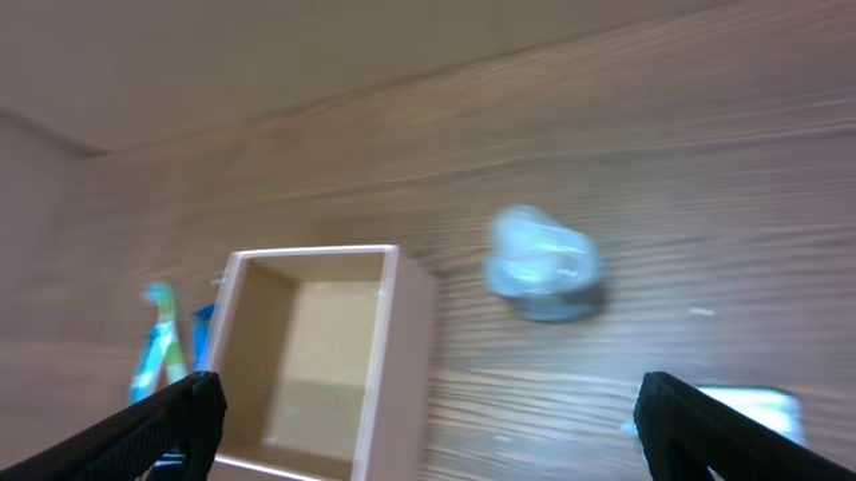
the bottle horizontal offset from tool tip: right: 8 cm
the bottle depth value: 30 cm
